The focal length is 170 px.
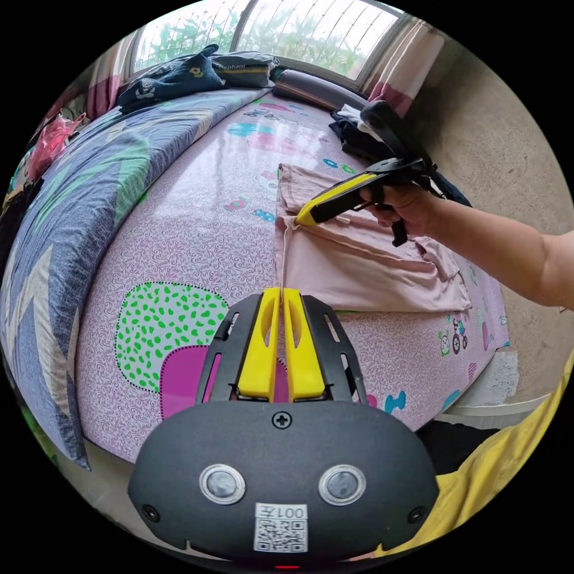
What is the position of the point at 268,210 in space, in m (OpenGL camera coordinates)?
(-0.030, 0.124, -0.238)

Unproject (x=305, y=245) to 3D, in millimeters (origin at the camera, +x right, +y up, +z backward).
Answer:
(24, 64, -225)

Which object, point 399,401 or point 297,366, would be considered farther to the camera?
point 399,401

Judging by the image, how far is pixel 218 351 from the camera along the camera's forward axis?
7.5cm

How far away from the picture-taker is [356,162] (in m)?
0.411

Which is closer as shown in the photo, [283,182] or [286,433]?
[286,433]

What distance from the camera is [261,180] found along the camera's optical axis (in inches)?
10.21

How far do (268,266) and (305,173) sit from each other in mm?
232

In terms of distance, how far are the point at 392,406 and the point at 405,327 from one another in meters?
0.128

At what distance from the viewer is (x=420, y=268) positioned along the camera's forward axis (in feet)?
0.942

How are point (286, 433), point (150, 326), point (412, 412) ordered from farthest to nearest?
point (412, 412) > point (150, 326) > point (286, 433)

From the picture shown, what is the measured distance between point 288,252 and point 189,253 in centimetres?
12.4

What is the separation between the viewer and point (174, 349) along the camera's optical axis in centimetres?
14.2

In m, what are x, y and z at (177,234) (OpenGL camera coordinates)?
(-0.144, 0.074, -0.184)

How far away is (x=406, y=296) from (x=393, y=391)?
161mm

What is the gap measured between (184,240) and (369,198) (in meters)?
0.220

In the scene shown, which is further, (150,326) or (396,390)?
(396,390)

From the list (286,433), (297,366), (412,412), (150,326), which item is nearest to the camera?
(286,433)

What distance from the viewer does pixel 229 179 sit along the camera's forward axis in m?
0.241

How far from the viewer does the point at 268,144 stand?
1.036 ft

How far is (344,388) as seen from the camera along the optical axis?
6.2 cm

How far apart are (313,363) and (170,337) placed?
0.498 ft

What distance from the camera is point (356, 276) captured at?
0.233m
